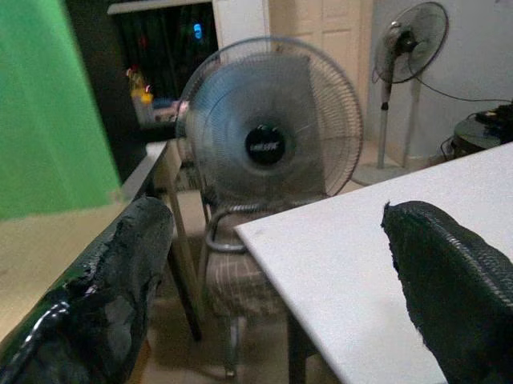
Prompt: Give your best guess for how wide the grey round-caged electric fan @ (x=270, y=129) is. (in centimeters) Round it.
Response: ~39 centimeters

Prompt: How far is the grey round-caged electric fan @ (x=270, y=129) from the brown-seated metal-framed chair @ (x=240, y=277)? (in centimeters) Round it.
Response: ~35 centimeters

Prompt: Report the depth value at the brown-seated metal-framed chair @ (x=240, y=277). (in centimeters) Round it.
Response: ~76 centimeters

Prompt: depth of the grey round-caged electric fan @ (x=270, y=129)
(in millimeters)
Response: ~713 millimeters

